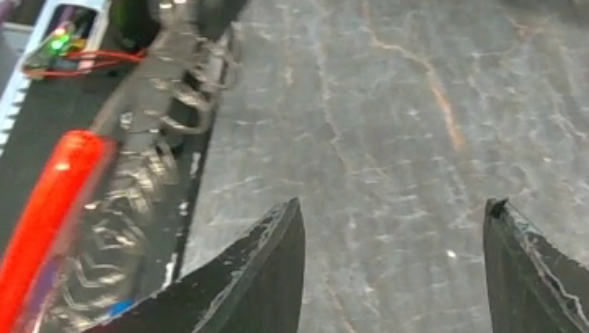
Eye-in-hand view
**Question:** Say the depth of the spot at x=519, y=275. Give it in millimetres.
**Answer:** 99

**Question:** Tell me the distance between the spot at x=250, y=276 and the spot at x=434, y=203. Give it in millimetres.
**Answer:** 365

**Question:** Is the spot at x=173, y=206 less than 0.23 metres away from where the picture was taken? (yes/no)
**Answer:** No

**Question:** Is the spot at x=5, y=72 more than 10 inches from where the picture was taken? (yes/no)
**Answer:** Yes

